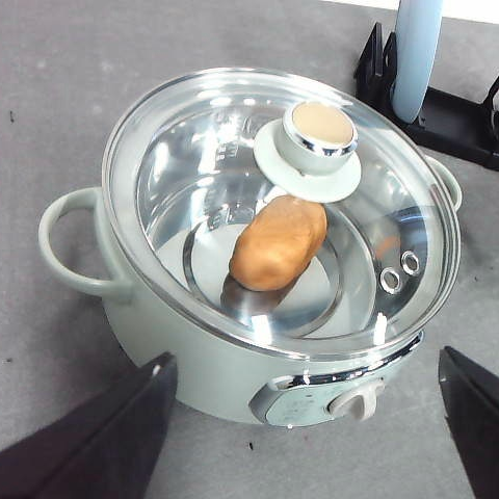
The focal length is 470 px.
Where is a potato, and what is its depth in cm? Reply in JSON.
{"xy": [277, 246], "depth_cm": 33.4}
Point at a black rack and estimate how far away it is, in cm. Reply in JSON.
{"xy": [475, 132], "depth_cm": 68.0}
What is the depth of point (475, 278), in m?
0.524
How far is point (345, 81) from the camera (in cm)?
67.2
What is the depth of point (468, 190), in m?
0.613
